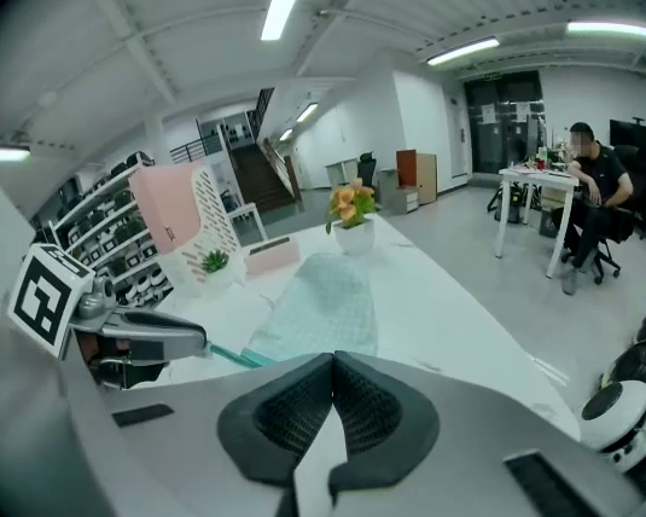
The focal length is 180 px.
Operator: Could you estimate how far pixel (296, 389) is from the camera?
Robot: Approximately 7cm.
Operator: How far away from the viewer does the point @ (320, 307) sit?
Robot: Approximately 23cm.
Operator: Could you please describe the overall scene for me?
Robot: This is a wide, distorted view of a bright indoor workspace, with dark gripper jaws at the bottom and a white table just beyond them. On the table are a potted plant with orange flowers, a light bluish-green cloth and a pink and white organizer. In the background there are shelves, a staircase and a person sitting near another white desk.
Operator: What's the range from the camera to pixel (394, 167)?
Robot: Approximately 297cm.
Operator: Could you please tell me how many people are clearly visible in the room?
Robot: There is one person clearly visible.
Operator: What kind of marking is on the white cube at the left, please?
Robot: It has a black and white, blocky square marker pattern.
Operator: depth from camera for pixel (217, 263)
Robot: Approximately 40cm.
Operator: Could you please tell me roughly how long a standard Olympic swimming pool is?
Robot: An Olympic swimming pool is 50 metres long.
